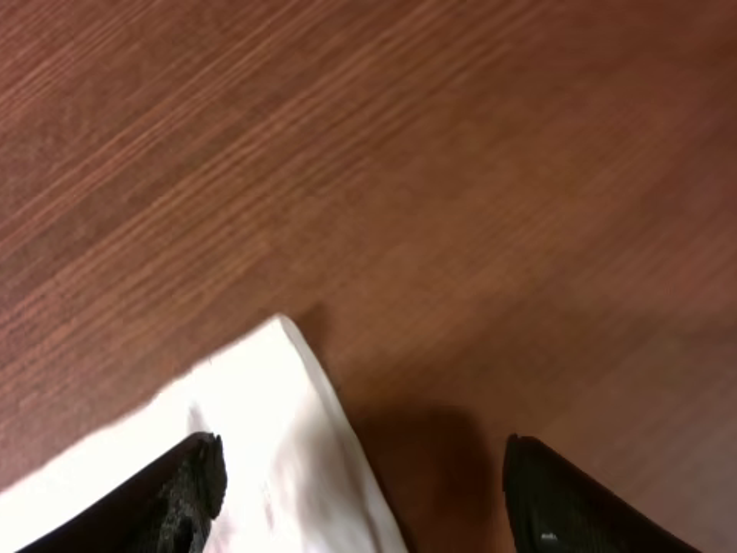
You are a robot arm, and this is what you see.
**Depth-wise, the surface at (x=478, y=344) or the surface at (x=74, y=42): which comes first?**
the surface at (x=478, y=344)

